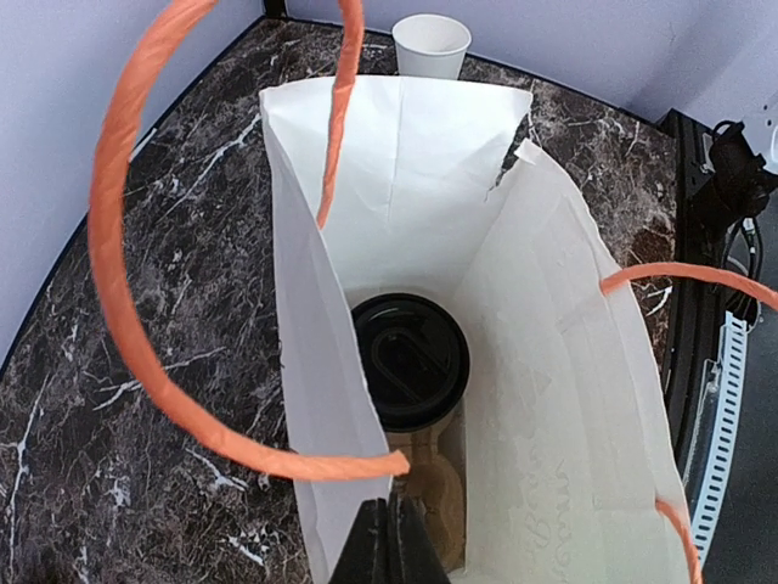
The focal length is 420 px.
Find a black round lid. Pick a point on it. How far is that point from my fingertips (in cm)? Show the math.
Where the fingertips would meet: pixel (388, 514), depth ≈ 9.2 cm
Black round lid: pixel (415, 355), depth ≈ 26.9 cm
Ahead = object depth - fingertip depth = 26.9 - 9.2 = 17.7 cm
Right of the fingertips ≈ 2.1 cm
Down from the fingertips ≈ -1.3 cm
Distance = √(ahead² + right² + down²) = √(17.7² + 2.1² + (-1.3)²) = 17.9 cm
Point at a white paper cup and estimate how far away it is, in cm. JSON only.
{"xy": [430, 41], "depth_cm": 42.9}
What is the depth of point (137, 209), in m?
0.45
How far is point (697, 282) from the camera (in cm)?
39.9
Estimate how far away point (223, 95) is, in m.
0.53
